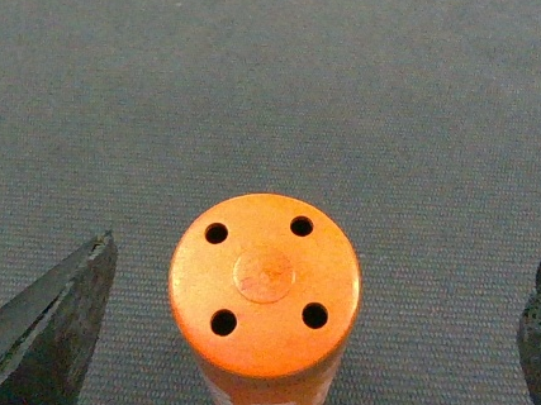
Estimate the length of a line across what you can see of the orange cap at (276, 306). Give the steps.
True size ≈ 4.2 cm
Endpoints: (191, 347), (358, 267)
Size in the image = √((358 - 191)² + (347 - 267)²) = 185 px
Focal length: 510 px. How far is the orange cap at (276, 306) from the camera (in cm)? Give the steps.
Distance = focal length · true size / size in the image = 510 · 4.2 / 185 = 11.6 cm
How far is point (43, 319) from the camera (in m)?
0.076
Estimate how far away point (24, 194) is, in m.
0.232
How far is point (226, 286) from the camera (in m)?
0.116
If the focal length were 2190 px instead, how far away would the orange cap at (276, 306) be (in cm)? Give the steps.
Distance = focal length · true size / size in the image = 2190 · 4.2 / 185 = 49.7 cm
